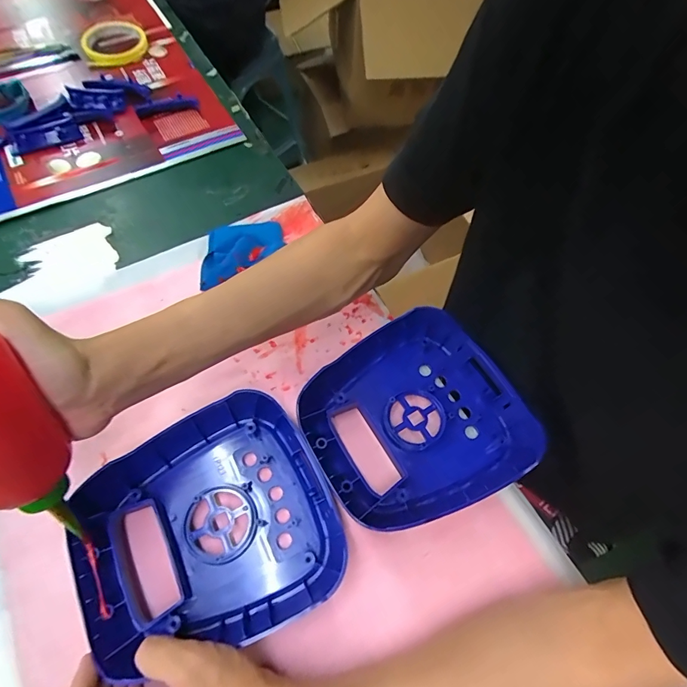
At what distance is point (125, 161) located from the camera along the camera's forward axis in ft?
1.653

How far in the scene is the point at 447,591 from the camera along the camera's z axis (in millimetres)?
316

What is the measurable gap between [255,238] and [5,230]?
0.920 feet

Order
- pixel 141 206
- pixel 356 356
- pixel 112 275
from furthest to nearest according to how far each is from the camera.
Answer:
pixel 141 206 → pixel 112 275 → pixel 356 356

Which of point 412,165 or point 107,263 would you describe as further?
point 107,263

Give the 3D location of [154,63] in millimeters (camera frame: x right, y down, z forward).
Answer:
(-281, -416, 613)

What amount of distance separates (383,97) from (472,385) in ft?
3.124

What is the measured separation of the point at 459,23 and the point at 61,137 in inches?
34.94

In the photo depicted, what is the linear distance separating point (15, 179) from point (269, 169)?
0.985 feet

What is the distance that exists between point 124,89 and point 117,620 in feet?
2.032

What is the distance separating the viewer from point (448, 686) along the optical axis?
0.251 metres

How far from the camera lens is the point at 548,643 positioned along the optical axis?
259 millimetres

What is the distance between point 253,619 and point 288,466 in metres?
0.111

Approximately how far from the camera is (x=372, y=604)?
313 millimetres

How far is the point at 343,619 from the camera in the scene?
0.307 metres

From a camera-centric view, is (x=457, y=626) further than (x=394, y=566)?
No

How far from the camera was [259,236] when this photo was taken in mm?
453

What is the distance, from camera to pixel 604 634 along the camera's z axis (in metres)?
0.249

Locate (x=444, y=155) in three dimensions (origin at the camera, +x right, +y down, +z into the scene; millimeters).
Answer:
(68, -127, 279)

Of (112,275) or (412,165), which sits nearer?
(412,165)

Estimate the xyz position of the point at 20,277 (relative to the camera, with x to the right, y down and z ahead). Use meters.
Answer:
(-0.340, -0.069, 0.434)

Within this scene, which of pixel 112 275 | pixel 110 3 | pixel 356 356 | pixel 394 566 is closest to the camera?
pixel 394 566

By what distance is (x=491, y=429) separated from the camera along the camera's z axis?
0.374m
